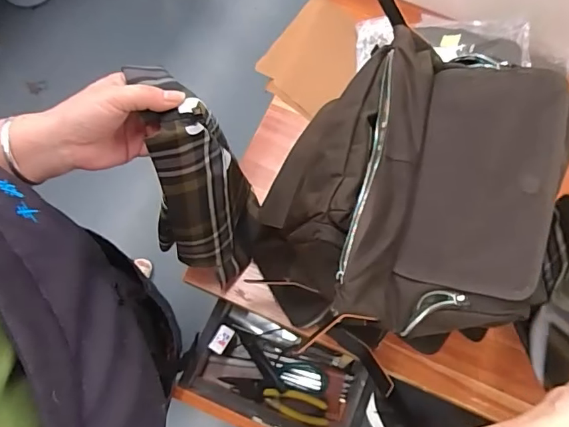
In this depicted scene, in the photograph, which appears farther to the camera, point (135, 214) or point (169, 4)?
point (169, 4)

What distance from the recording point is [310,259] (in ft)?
1.731

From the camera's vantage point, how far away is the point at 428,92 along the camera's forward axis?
49.9 centimetres

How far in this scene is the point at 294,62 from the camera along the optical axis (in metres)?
0.815

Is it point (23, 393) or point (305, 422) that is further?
point (305, 422)

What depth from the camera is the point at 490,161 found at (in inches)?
18.40

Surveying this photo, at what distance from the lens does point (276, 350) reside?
2.595 feet

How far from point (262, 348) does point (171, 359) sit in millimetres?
285

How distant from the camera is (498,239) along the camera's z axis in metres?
0.455

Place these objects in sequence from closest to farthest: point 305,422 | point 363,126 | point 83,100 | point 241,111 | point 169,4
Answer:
point 83,100 < point 363,126 < point 305,422 < point 169,4 < point 241,111

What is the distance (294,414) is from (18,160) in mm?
574

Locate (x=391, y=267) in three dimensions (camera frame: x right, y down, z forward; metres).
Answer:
(0.108, 0.055, 0.477)

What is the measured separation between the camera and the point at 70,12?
6.644 feet

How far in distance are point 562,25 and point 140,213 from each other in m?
1.249

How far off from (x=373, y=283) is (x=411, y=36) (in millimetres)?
276

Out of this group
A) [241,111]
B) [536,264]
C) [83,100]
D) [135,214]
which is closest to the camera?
[83,100]

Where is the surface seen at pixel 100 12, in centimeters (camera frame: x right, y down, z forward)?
(-79.6, -87.1, 204.5)

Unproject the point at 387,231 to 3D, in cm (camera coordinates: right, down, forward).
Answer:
(10.4, 1.8, 47.6)

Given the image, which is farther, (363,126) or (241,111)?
(241,111)

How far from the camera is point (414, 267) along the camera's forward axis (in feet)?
1.555

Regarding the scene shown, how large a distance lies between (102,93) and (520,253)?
399 millimetres

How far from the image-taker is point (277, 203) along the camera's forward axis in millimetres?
621

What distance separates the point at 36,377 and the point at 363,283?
0.308 metres
